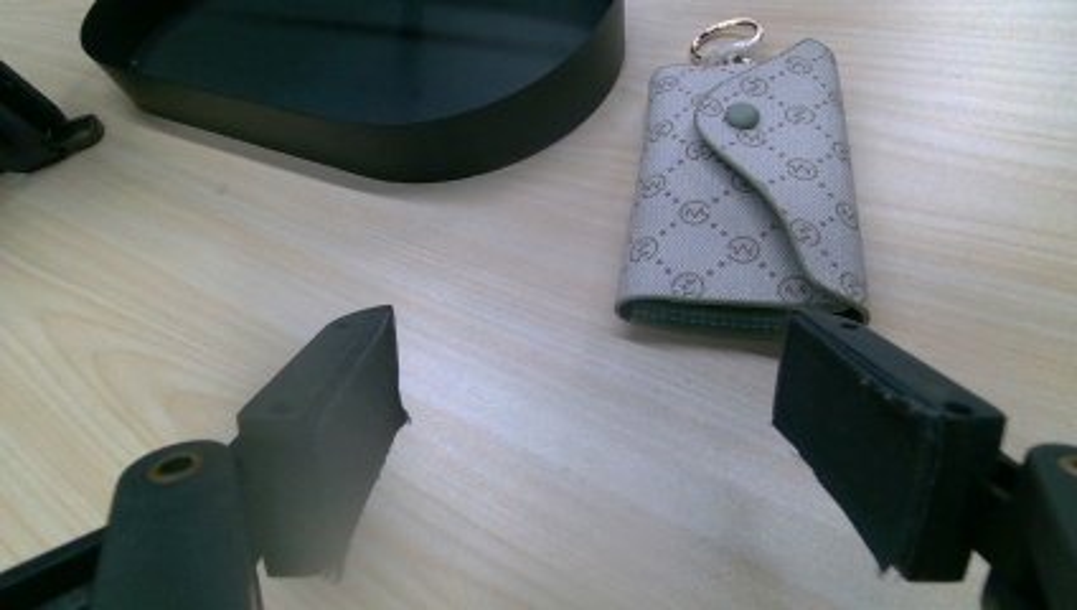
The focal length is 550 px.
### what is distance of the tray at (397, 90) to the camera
9.9 in.

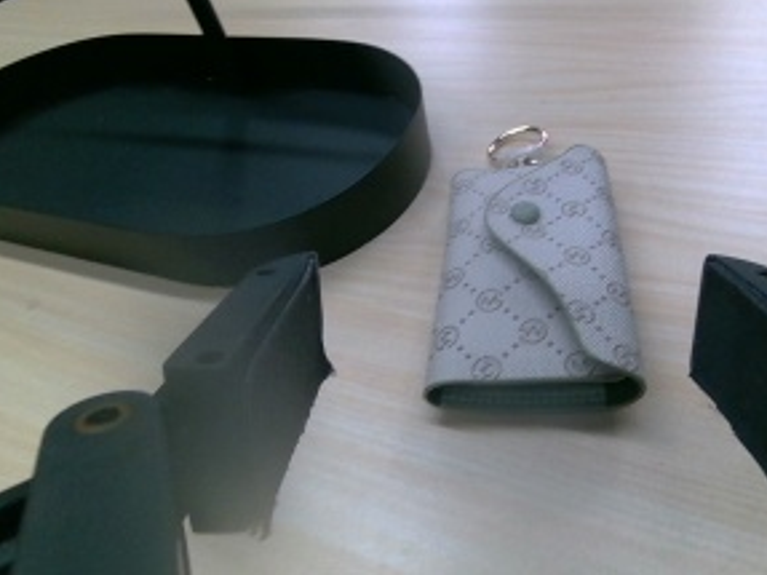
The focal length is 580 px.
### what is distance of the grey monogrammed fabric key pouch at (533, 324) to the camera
7.0 in.

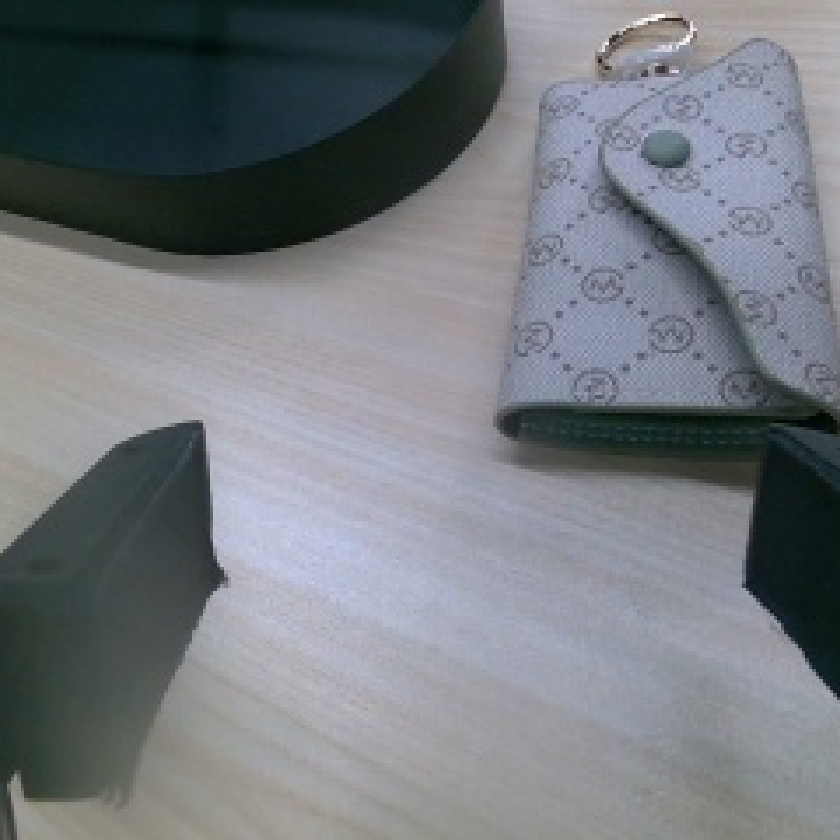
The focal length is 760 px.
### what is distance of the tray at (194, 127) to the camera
9.7 in.

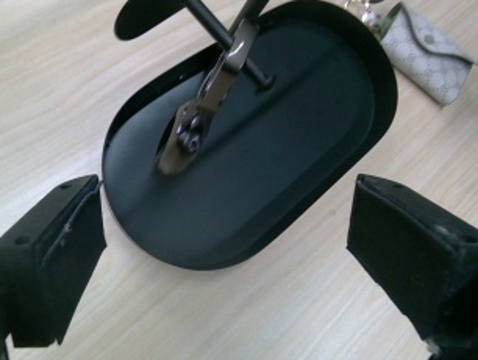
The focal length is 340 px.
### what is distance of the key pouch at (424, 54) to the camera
13.5 in.

